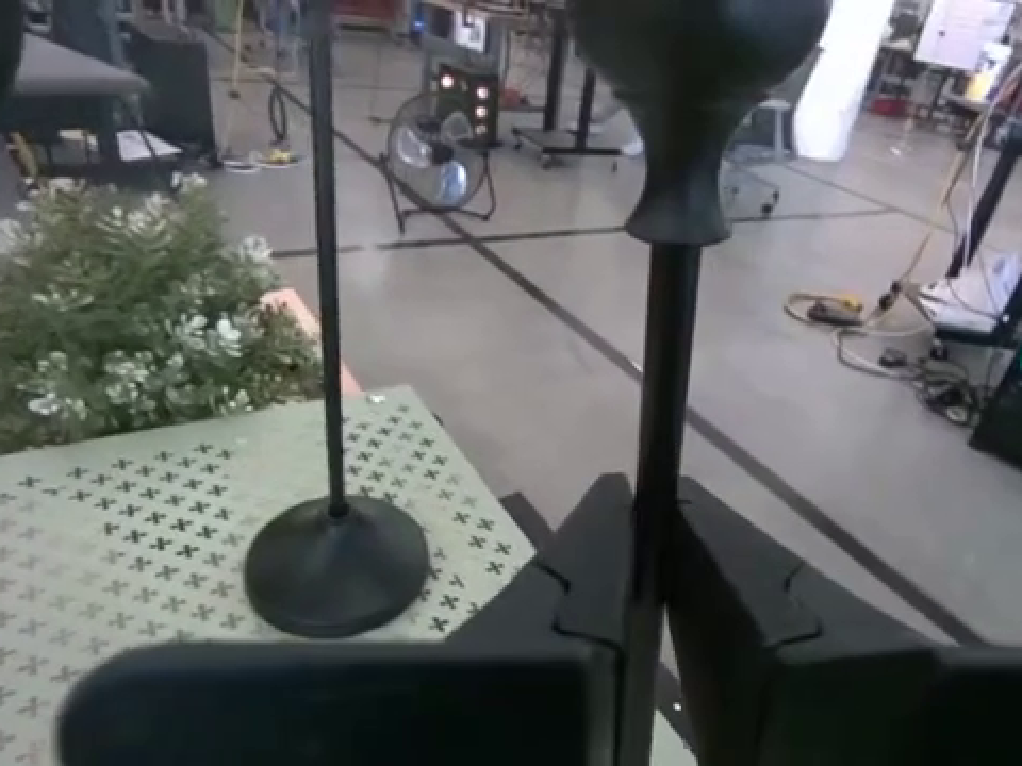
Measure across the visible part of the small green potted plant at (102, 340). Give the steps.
True span ≈ 12.7 cm
Edge pixels: (75, 184), (118, 432)
Apparent span = √((118 − 75)² + (432 − 184)²) = 252 px
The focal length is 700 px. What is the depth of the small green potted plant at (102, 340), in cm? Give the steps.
Distance from the camera = focal length × true span / apparent span = 700 × 12.7 / 252 = 35.3 cm
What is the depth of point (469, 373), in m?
2.279
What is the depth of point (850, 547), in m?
1.827
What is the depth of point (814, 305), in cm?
319.9
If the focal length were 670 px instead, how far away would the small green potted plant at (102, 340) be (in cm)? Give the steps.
Distance from the camera = focal length × true span / apparent span = 670 × 12.7 / 252 = 33.8 cm
